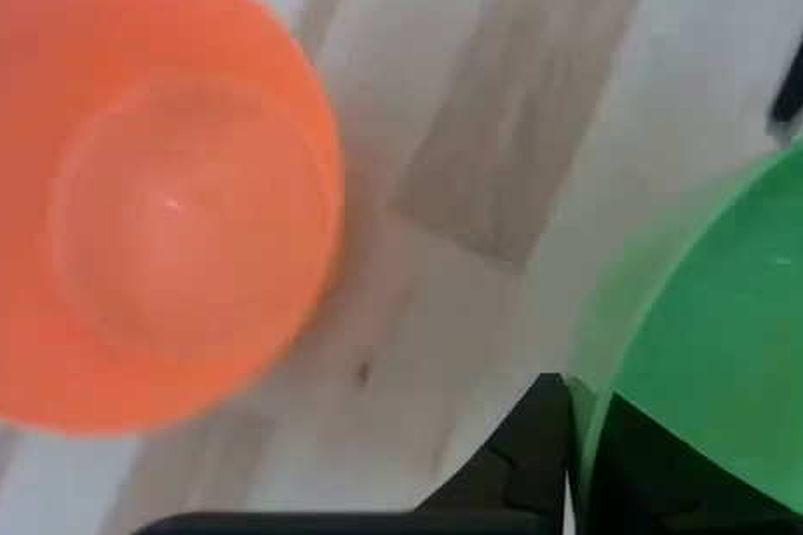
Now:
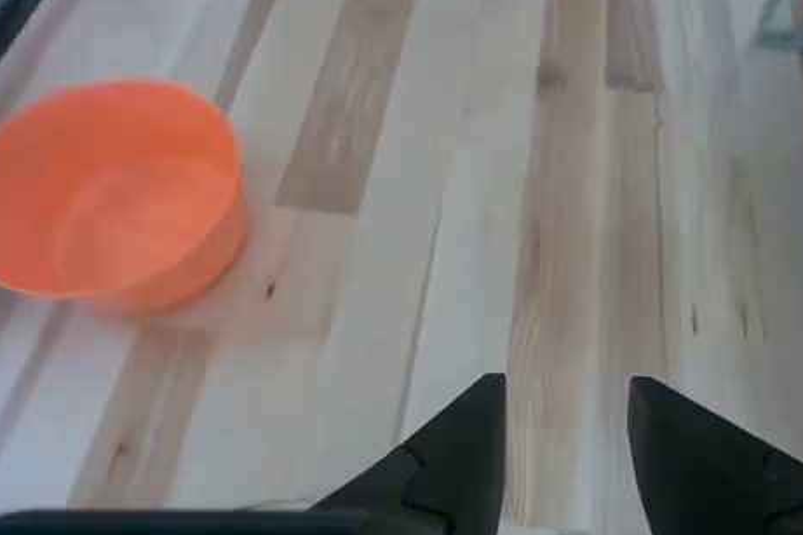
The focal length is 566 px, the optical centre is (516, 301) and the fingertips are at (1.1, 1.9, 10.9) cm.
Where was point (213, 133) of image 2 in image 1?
[289, 67]
